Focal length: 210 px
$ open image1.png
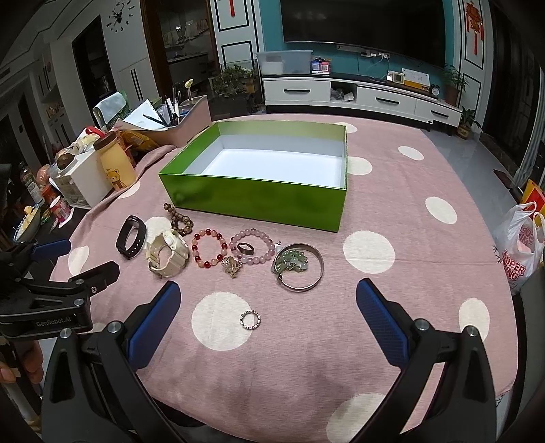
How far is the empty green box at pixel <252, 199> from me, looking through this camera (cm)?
27.3 cm
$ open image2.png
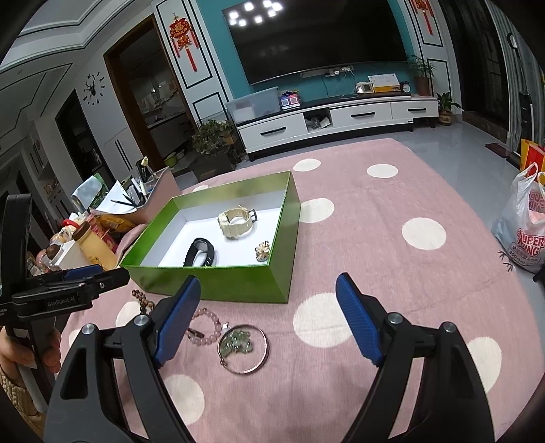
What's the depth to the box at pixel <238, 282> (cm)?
22.4 cm
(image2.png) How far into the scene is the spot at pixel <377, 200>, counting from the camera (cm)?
33.1 cm
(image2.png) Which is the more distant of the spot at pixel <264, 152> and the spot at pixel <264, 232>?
the spot at pixel <264, 152>
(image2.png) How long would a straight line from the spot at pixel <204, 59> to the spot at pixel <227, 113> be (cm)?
67.2 cm
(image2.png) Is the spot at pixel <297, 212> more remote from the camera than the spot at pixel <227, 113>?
nope
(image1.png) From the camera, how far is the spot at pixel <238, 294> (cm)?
22.8 cm
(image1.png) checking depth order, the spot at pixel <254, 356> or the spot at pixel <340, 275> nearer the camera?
the spot at pixel <254, 356>
